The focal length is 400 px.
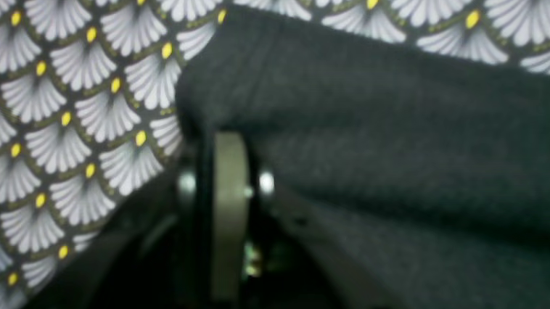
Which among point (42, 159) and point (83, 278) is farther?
point (42, 159)

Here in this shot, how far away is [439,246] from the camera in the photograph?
16.2 centimetres

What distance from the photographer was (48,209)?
16.6cm

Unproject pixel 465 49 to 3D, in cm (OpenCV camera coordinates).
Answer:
(7.4, -4.1, 17.3)

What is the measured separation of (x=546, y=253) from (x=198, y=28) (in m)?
0.164

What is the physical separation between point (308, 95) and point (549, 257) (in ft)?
0.362

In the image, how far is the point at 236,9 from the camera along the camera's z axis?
0.174 metres

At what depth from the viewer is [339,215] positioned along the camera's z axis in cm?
16.3

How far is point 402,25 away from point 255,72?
0.064m

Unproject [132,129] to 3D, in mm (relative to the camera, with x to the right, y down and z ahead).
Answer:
(-63, -11, 168)

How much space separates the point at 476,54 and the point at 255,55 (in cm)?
8.7

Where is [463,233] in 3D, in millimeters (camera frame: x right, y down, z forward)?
(71, 31, 162)

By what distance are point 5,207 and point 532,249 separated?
0.728ft

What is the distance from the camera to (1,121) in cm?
16.8

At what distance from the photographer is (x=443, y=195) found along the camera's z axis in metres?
0.159

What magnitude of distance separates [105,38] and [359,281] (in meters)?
0.155

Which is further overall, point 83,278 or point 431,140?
point 431,140

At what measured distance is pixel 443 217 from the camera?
0.527 feet

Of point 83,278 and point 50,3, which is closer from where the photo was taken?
point 83,278

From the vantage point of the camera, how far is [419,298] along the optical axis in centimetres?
15.8

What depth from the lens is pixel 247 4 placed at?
0.571 ft
